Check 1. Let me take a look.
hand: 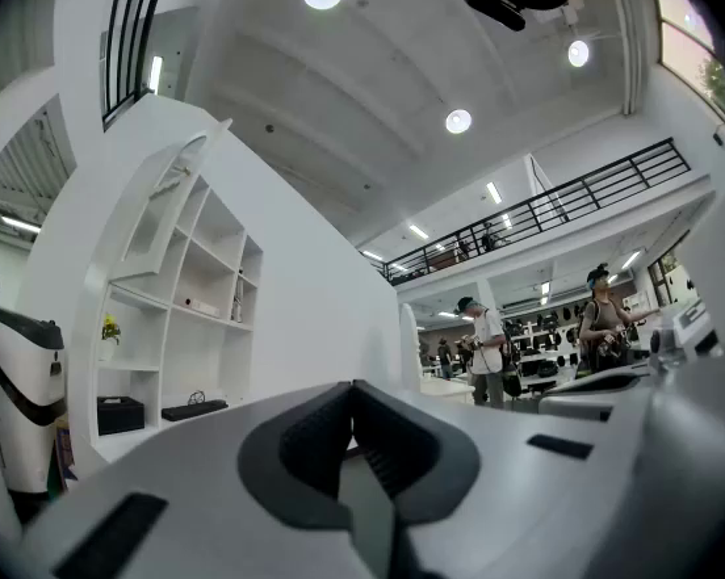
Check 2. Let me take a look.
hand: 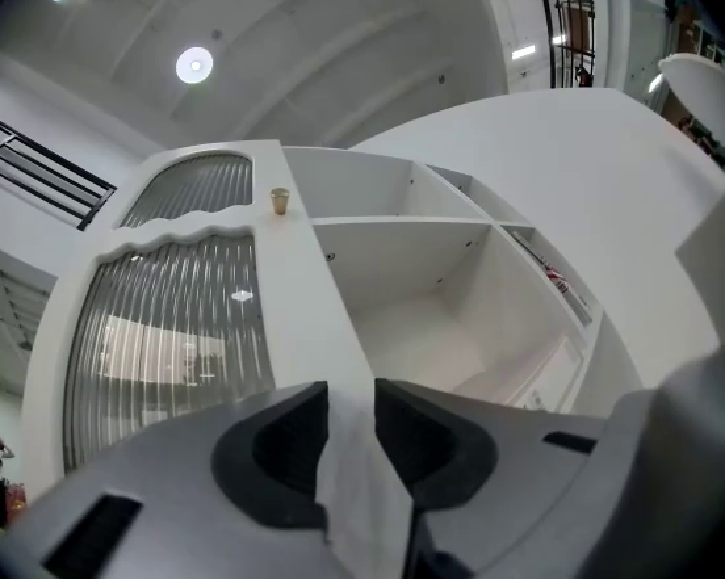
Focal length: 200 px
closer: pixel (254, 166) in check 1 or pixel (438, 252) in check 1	pixel (254, 166) in check 1
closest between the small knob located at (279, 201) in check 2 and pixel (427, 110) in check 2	small knob located at (279, 201) in check 2
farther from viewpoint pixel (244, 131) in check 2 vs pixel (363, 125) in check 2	pixel (363, 125) in check 2
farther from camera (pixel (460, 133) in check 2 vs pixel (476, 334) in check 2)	pixel (460, 133) in check 2
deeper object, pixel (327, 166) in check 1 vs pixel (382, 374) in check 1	pixel (327, 166) in check 1
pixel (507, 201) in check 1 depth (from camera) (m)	4.91
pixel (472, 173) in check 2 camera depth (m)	0.72
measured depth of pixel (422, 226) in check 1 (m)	6.51
